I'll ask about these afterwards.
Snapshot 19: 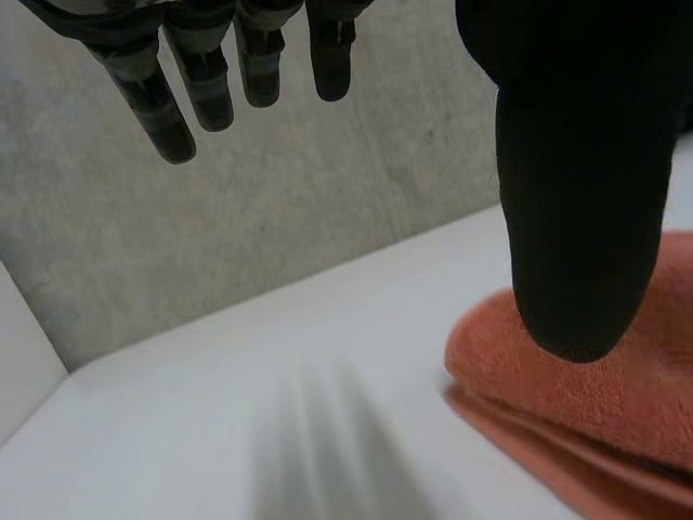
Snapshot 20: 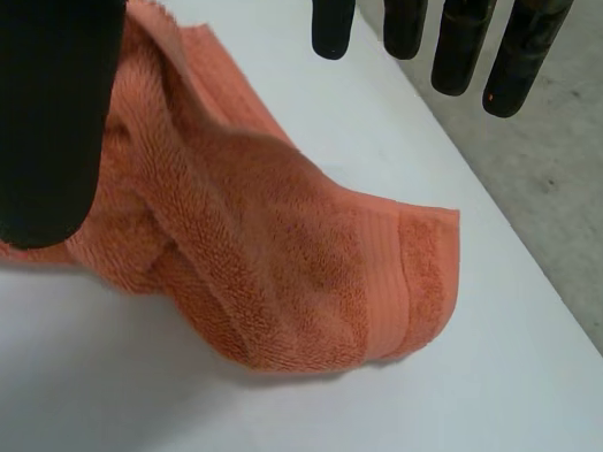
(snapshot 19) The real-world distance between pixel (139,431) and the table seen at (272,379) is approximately 13.5 cm.
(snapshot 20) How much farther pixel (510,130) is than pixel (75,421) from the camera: 43.8 cm.
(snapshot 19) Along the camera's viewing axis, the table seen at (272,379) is 41.1 cm out.
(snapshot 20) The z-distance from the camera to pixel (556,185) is 59.5 cm.
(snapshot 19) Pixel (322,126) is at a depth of 65.5 cm.
